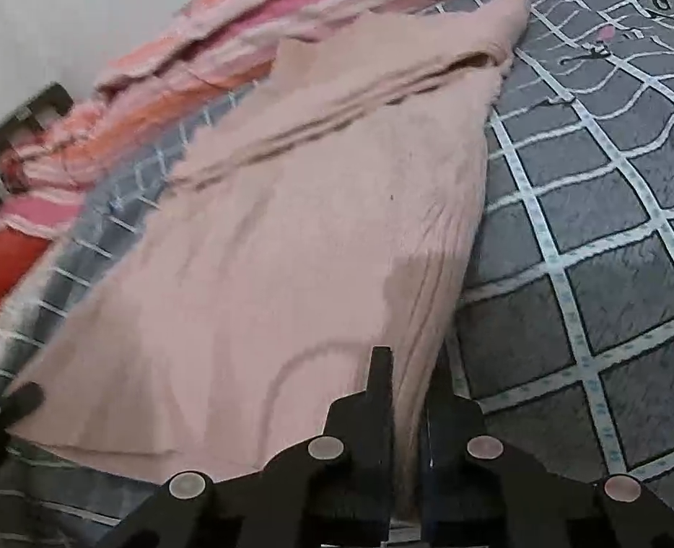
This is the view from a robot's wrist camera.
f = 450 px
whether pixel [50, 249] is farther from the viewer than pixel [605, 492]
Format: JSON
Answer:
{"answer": true}
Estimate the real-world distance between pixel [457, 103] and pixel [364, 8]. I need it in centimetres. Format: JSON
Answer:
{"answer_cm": 31.6}
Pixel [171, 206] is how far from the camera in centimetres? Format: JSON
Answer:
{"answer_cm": 42.5}
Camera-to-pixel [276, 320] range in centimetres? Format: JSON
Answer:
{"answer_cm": 19.6}
